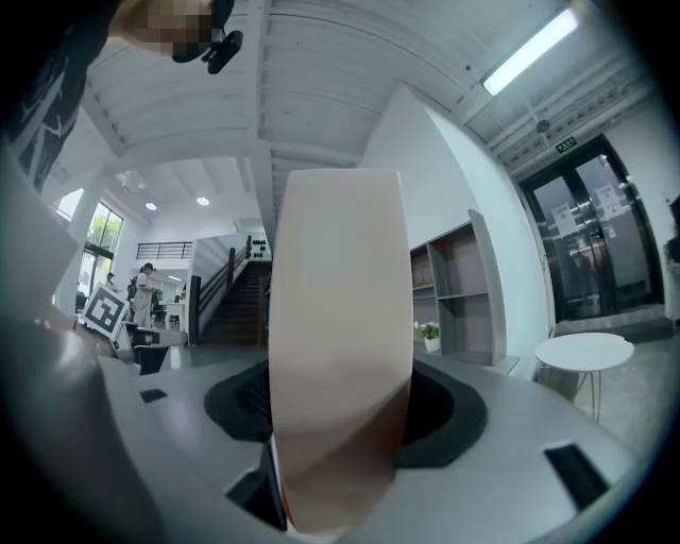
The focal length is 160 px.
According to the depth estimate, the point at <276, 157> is 1.79 m from the camera.
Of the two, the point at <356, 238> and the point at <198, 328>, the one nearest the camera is the point at <356, 238>.
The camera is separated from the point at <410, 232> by 1.04 m.
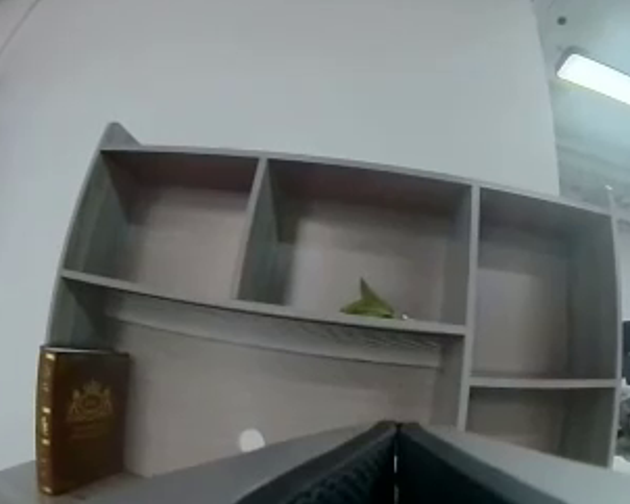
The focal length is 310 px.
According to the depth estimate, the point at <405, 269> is 0.52 m from the camera.
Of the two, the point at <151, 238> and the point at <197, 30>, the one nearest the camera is the point at <151, 238>.
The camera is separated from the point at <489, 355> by 0.46 m.
